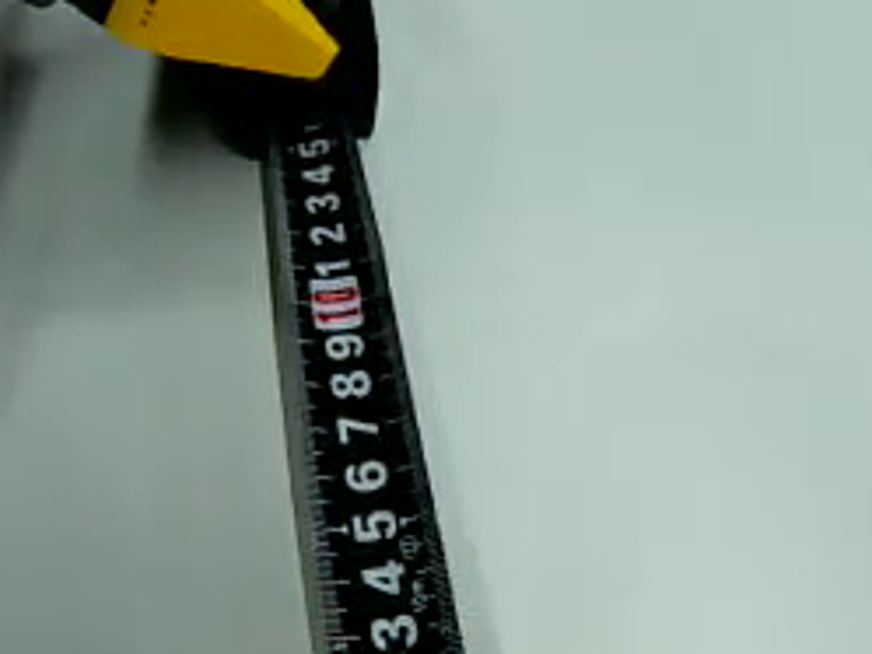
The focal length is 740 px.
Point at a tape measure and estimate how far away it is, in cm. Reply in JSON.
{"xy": [383, 596], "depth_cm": 11.5}
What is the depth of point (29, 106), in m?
0.216
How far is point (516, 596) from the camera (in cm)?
14.0
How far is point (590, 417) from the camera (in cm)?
15.6
